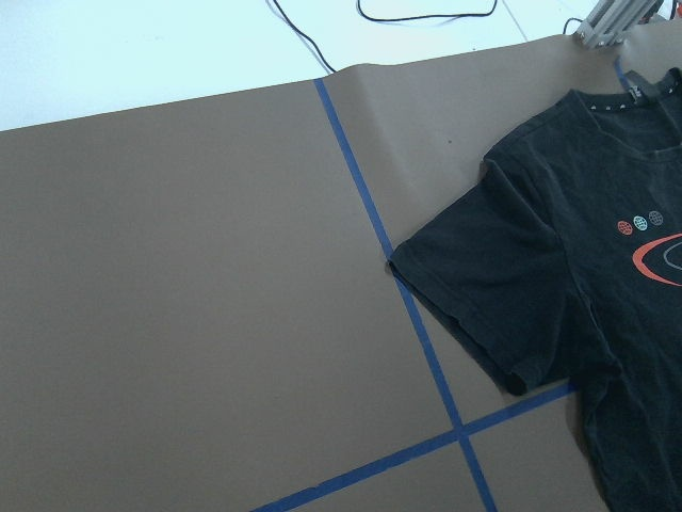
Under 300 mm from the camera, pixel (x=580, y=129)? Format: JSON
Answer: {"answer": false}
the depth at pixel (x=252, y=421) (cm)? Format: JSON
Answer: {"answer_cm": 41.1}
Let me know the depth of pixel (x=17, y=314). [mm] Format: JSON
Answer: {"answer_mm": 412}
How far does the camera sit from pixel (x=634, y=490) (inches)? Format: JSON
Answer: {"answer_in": 17.3}
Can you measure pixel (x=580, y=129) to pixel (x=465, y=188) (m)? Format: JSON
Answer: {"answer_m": 0.175}
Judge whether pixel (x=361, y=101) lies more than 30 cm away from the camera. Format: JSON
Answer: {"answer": true}
